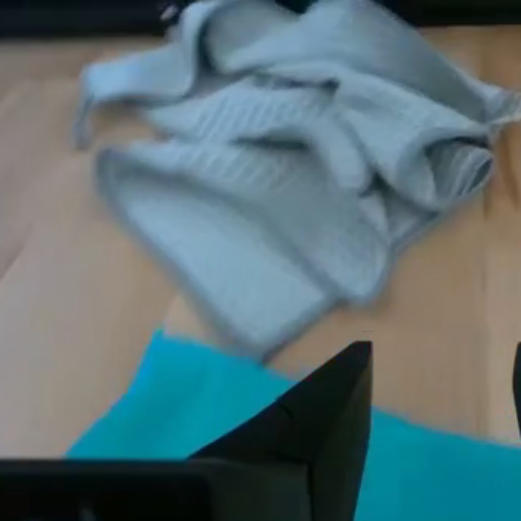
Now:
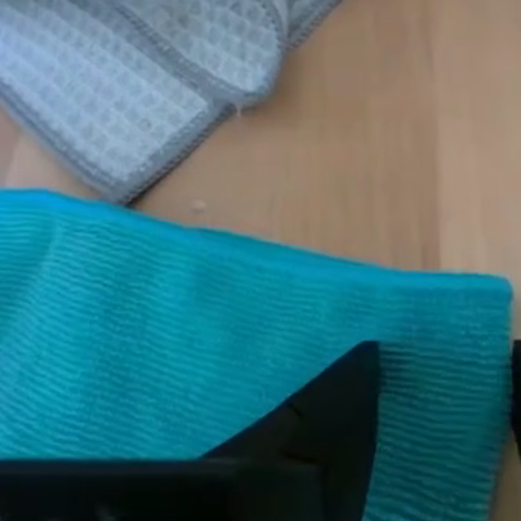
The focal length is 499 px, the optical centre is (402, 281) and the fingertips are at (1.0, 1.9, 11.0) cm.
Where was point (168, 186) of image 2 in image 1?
[289, 353]
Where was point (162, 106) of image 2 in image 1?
[290, 293]
